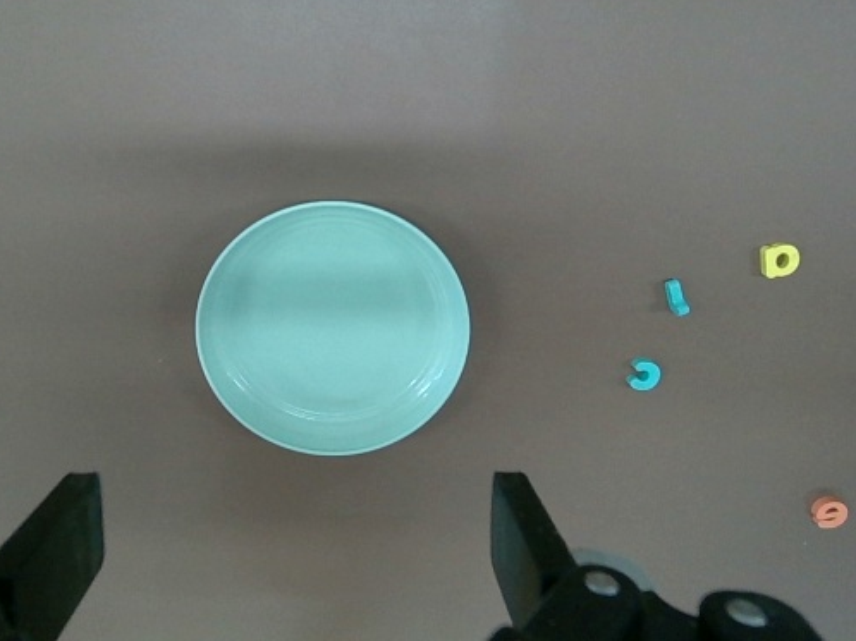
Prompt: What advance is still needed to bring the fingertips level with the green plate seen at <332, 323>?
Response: 33.2 centimeters

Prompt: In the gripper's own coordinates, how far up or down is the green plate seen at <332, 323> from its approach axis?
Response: 3.2 centimeters down

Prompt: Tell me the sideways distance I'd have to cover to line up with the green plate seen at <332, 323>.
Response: 0.4 centimeters right

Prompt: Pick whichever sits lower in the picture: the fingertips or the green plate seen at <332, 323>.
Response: the fingertips

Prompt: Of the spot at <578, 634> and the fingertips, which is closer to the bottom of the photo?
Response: the spot at <578, 634>

